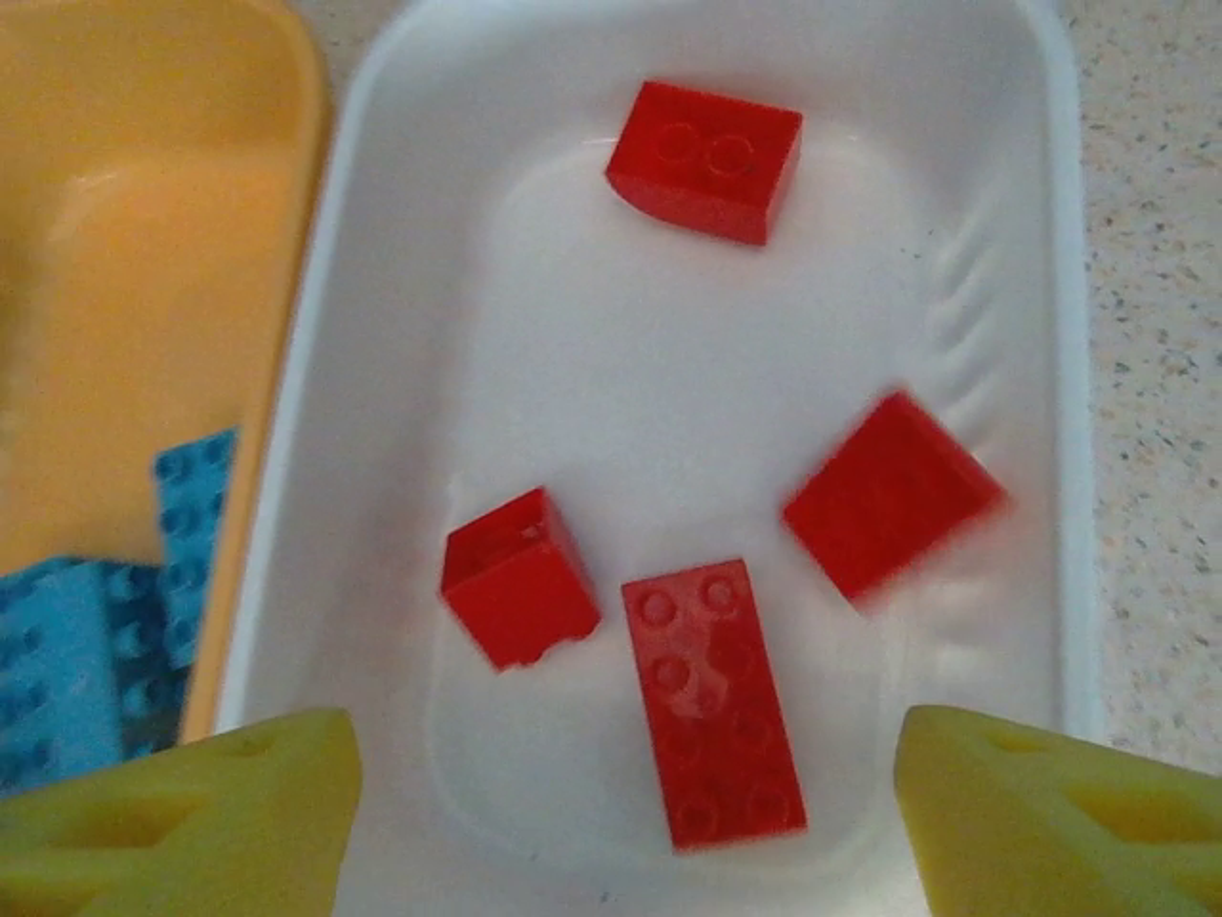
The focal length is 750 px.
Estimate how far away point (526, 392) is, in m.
0.223
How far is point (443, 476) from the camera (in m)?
0.221
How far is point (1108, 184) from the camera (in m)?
0.208
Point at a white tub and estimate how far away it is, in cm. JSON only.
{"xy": [573, 115], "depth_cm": 22.0}
